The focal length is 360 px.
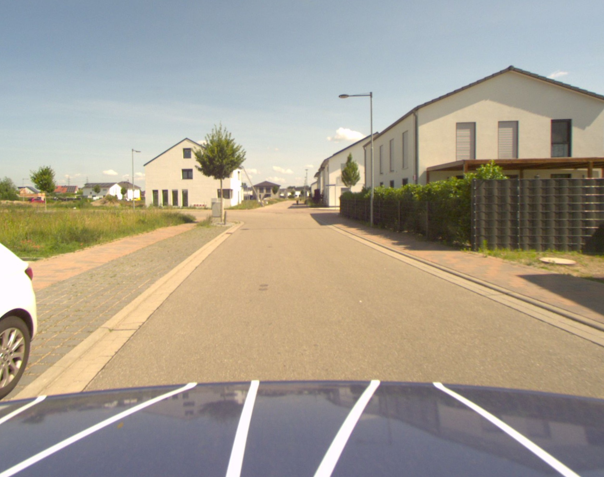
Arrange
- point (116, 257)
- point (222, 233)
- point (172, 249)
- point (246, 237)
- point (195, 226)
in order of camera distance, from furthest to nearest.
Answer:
point (195, 226), point (222, 233), point (246, 237), point (172, 249), point (116, 257)

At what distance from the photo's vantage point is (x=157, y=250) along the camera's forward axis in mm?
11187

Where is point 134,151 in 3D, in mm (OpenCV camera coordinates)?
(-16598, -8212, 31270)

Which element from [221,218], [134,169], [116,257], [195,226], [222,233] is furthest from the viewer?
[134,169]

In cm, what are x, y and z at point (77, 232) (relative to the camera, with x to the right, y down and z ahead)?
(-798, -18, 1133)

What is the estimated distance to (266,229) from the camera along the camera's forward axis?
19.3m

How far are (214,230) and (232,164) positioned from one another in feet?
18.1

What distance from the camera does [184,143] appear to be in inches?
1778

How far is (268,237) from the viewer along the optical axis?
15569mm

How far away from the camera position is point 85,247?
35.5 feet

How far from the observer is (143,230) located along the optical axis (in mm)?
15896

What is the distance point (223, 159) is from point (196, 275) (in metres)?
14.4

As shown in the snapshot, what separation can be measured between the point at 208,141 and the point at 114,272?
1502 centimetres

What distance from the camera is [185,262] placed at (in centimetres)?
929

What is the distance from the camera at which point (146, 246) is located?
11767mm

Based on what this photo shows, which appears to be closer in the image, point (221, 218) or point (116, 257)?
point (116, 257)

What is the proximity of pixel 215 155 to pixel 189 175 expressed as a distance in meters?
27.6

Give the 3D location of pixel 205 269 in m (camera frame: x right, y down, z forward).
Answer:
(-2.56, 0.76, 8.64)

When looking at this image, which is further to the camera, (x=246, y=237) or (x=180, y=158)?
(x=180, y=158)

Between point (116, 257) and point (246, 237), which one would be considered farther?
point (246, 237)

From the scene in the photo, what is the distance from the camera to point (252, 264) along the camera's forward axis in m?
9.22

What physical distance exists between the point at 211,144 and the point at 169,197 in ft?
118

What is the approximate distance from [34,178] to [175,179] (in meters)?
16.8
